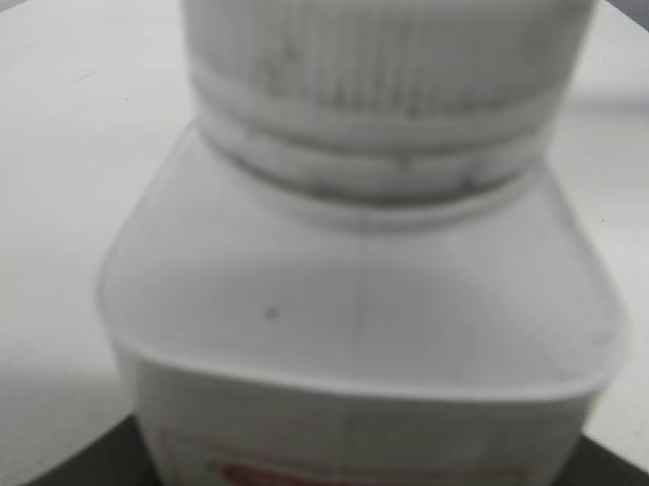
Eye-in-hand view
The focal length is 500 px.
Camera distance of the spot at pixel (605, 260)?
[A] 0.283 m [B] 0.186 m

[B]

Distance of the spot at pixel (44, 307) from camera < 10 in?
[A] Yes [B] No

[A]

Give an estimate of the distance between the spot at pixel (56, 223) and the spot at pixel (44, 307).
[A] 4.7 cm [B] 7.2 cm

[A]

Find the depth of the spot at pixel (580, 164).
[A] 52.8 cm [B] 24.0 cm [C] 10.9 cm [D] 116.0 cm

[B]

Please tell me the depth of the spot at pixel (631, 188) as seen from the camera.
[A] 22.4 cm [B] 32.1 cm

[A]

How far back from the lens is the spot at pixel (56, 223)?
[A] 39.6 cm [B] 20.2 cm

[B]

